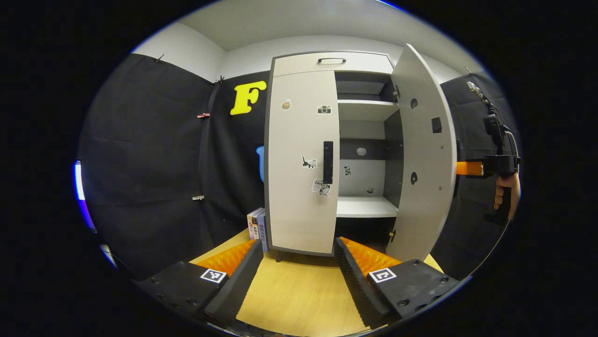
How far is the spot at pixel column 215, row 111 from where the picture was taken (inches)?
39.5 in
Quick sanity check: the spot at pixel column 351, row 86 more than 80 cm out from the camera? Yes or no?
No
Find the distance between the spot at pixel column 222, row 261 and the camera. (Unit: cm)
8.8 cm
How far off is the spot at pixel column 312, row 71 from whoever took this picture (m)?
0.468 m
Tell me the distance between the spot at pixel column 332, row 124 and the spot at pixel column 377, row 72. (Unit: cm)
33.2 cm
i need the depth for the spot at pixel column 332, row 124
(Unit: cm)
46.7 cm
